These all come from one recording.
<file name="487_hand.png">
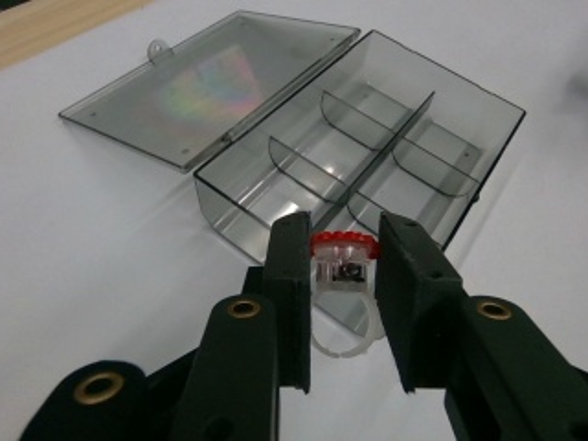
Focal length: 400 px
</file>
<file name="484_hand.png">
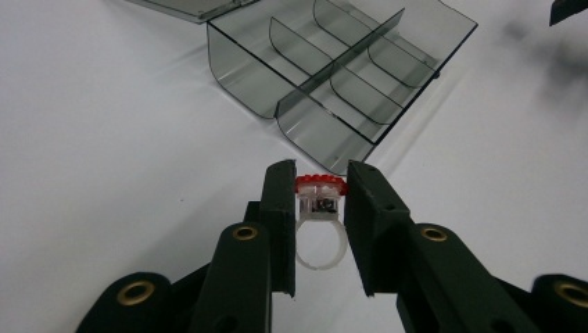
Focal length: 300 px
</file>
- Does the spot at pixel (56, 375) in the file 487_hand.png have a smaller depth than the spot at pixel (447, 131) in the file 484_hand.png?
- yep
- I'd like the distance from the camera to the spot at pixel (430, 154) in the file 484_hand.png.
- approx. 223 millimetres
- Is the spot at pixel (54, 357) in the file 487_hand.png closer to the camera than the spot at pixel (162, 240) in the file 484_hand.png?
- nope
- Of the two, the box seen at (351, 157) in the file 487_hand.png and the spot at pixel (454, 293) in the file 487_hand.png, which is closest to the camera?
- the spot at pixel (454, 293) in the file 487_hand.png
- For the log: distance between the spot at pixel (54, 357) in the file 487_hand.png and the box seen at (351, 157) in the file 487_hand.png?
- approx. 206 millimetres
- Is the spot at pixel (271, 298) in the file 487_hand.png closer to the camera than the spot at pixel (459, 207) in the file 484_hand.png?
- yep
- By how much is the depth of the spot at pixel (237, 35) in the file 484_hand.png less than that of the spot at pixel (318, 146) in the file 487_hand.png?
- 73 millimetres
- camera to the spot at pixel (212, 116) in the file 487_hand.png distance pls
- approx. 283 millimetres
